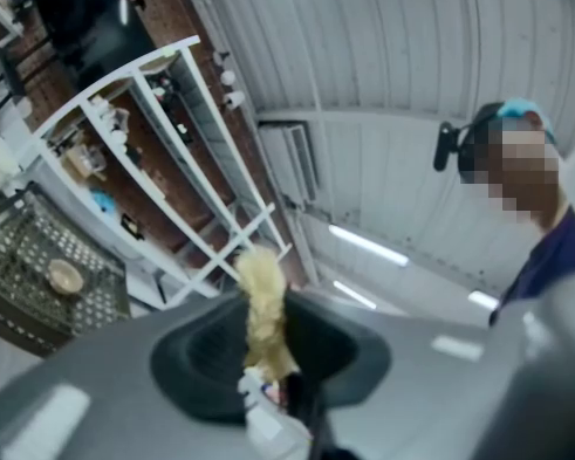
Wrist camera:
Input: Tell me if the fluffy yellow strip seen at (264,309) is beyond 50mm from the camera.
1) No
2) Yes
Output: 2)
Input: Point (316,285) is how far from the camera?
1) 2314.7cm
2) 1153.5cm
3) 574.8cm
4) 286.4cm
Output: 3)
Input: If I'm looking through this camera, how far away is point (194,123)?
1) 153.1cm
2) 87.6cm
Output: 1)
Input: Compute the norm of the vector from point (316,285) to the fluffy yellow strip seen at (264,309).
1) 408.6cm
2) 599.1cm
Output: 2)
